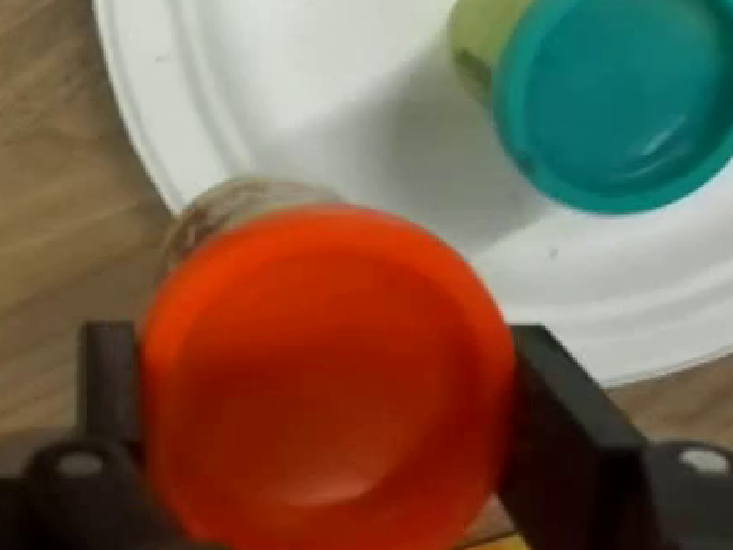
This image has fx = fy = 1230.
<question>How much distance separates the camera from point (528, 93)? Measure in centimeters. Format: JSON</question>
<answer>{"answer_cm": 24.5}</answer>
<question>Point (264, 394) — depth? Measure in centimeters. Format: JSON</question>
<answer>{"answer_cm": 16.0}</answer>
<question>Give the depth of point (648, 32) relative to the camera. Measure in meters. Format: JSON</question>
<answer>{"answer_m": 0.246}</answer>
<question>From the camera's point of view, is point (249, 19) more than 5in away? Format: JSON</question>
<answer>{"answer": true}</answer>
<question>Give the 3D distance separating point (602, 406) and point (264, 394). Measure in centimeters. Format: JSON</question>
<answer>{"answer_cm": 4.0}</answer>
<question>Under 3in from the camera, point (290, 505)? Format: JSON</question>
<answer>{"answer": false}</answer>
